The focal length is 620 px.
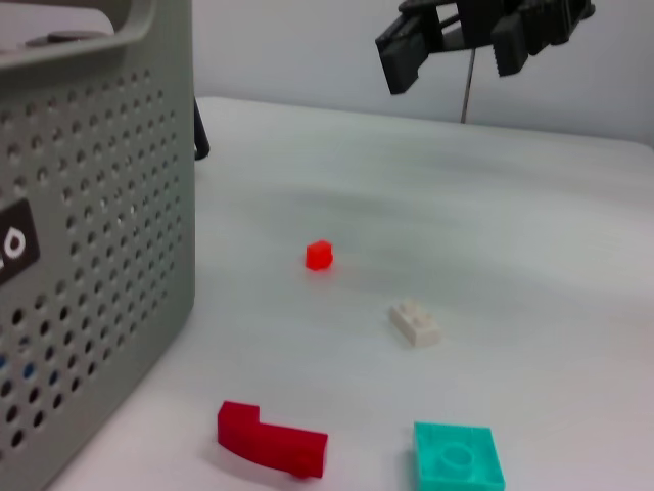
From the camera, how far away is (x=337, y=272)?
415 mm

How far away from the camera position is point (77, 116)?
21.1cm

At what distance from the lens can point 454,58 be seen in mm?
800

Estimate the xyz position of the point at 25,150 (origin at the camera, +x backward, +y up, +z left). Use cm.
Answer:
(-18.9, 3.0, 8.9)

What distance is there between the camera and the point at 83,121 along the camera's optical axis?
0.214 metres

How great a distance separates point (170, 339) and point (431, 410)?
5.23 inches

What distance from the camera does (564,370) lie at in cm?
32.4

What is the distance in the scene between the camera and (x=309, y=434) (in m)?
0.250

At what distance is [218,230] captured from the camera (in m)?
0.470

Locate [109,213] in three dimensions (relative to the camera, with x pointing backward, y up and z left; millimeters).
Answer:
(-239, 14, 80)

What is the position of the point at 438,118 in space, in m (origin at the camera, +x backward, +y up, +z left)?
(-0.834, 0.176, -0.158)

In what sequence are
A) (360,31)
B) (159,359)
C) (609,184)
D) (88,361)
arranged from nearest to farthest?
1. (88,361)
2. (159,359)
3. (609,184)
4. (360,31)

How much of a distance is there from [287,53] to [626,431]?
0.698m

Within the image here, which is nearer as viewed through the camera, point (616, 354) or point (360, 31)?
point (616, 354)

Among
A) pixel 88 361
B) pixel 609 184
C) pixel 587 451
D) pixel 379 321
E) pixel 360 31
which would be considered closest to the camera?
pixel 88 361

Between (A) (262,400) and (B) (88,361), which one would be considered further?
(A) (262,400)

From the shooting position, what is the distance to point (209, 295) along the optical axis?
380 mm

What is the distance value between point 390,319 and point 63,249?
0.200 meters

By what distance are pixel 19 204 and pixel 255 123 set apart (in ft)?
1.969

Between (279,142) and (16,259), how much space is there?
0.520 meters

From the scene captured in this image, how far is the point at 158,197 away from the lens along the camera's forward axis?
0.909ft

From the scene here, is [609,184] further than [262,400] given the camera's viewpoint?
Yes

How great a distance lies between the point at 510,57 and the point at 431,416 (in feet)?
0.592
